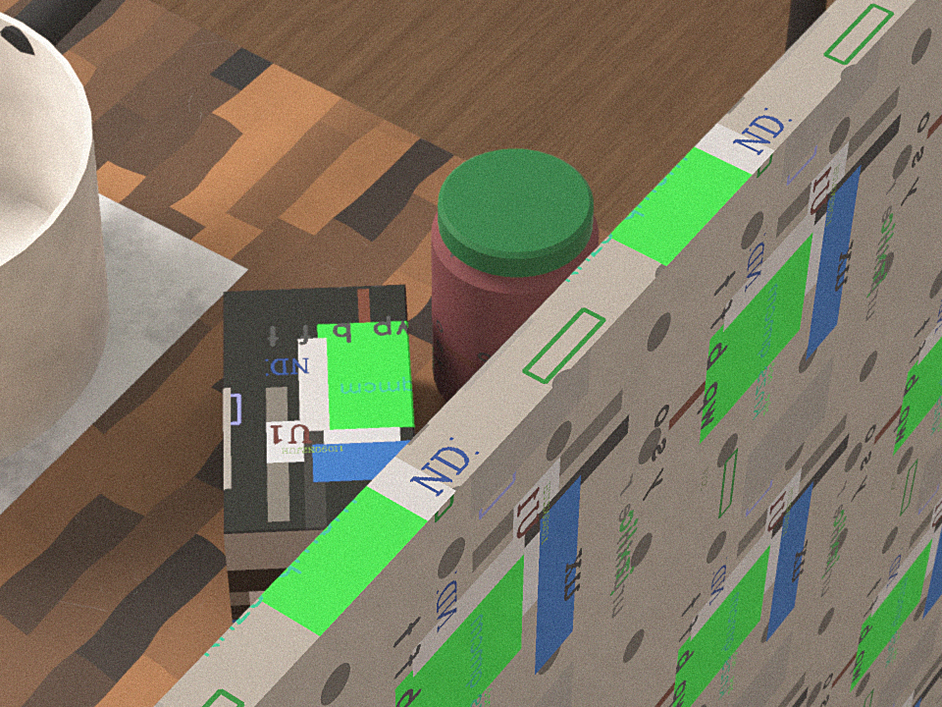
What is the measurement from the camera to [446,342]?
1.201 metres

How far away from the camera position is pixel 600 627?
878mm

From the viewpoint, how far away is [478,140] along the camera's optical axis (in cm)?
259.8

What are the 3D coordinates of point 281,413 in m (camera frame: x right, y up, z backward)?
(-0.079, -0.025, -1.152)

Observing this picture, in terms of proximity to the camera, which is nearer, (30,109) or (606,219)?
(30,109)

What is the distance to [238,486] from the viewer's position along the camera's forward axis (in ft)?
3.695

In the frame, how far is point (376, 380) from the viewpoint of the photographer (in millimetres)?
1165

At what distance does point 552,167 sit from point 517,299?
6.2 centimetres

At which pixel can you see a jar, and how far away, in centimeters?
[501, 252], 114.5 centimeters

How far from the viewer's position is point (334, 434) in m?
1.145

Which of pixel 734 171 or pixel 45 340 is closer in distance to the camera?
pixel 734 171

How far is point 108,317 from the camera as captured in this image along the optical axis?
1263 millimetres

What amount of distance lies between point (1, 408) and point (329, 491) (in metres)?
0.162

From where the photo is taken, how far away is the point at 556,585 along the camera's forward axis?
826 mm

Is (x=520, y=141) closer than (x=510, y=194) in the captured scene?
No

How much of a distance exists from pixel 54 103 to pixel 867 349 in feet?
1.413

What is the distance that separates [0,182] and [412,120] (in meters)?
1.318

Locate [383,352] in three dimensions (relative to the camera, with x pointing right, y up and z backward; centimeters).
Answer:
(-3.7, 0.1, -117.6)
